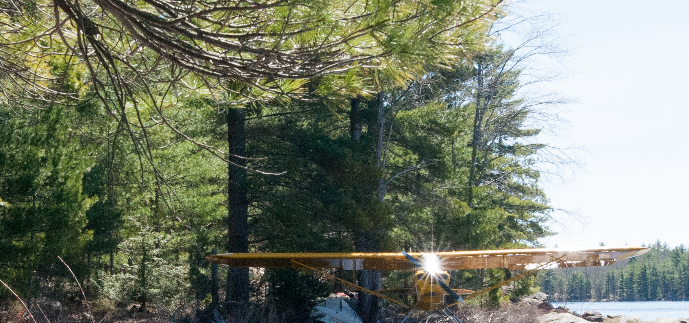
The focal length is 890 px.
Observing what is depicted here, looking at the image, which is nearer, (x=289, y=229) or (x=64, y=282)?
(x=64, y=282)

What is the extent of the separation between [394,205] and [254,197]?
205 inches

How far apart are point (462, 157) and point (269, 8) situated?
36.4 meters

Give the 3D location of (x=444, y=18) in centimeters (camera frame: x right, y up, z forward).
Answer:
(47, 68, 434)

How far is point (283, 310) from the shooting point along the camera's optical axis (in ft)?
90.5

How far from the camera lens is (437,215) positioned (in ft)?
109

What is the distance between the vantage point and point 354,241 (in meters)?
29.6

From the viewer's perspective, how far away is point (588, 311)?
1797 inches

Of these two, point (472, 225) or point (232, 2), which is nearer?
point (232, 2)

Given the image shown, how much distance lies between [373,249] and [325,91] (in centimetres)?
2439

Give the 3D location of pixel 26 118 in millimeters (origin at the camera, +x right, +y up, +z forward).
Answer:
(-7042, 953, 19334)

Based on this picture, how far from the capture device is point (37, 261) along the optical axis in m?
19.8

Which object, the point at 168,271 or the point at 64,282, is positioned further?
the point at 168,271

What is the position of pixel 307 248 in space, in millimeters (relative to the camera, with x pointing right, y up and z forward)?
(-1174, -2698, 27417)

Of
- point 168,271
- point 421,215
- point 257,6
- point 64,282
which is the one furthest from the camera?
point 421,215

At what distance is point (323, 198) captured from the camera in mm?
27703

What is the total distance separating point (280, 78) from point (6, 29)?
1929mm

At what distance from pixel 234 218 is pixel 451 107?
1304 centimetres

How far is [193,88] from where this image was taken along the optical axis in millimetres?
5468

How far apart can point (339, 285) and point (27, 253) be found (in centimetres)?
1312

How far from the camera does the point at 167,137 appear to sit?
23.1 metres

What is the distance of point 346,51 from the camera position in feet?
15.1

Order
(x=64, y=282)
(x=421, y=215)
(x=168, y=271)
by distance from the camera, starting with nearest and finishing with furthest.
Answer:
(x=64, y=282)
(x=168, y=271)
(x=421, y=215)
